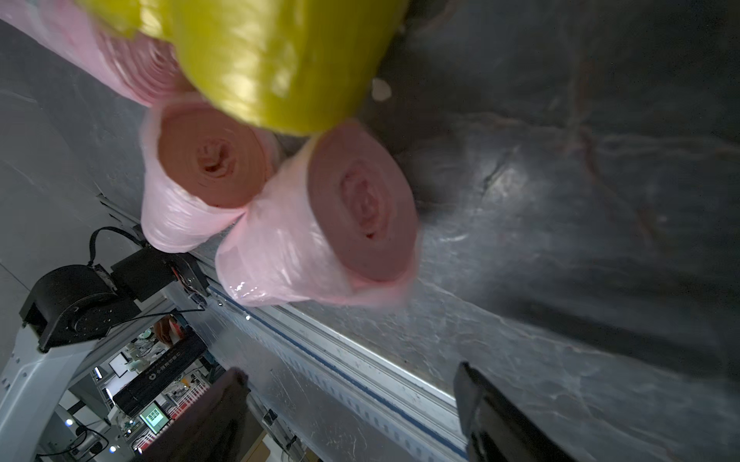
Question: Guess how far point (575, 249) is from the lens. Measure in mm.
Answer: Depth: 79 mm.

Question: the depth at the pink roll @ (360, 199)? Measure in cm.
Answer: About 8.4 cm.

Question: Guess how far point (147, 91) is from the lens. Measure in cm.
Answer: Roughly 10.9 cm from the viewpoint.

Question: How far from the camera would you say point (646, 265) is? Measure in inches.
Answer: It's 2.8 in away.

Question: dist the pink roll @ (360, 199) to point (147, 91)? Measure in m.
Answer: About 0.103 m apart.

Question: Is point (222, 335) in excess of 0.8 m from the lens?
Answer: No.

